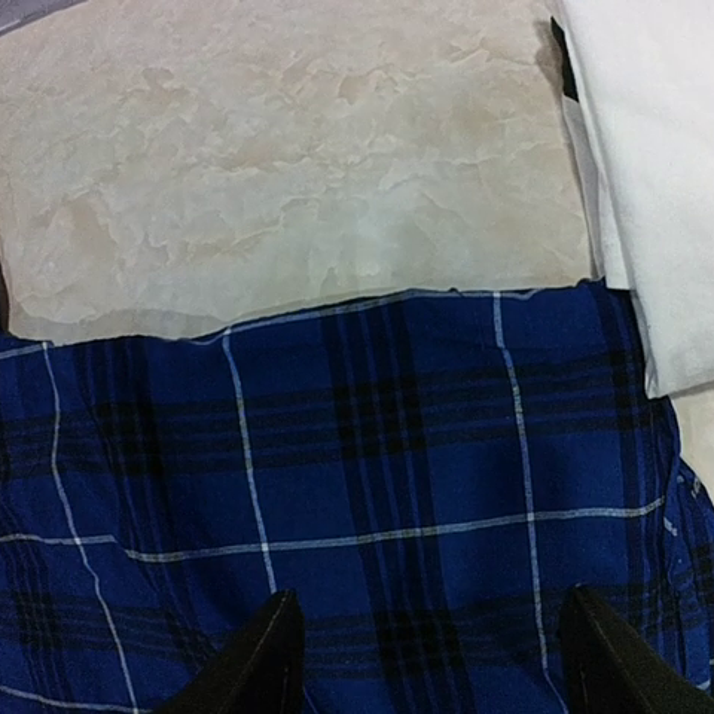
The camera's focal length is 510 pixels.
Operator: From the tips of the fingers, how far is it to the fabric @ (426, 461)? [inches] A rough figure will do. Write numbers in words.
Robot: Five inches
